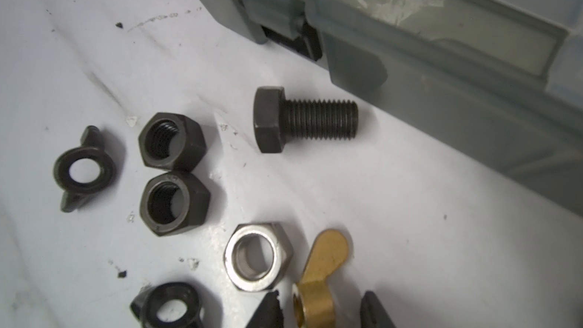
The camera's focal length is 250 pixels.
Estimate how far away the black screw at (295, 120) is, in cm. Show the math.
Physical span: about 4.0 cm
Opposite edges: (253, 120), (358, 120)
Span in the image = 358 - 253 = 105 px
Distance from the camera = focal length * physical span / span in the image = 250 * 4.0 / 105 = 9.5 cm
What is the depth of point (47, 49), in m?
0.14
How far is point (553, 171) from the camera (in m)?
0.07
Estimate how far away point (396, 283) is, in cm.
9.8
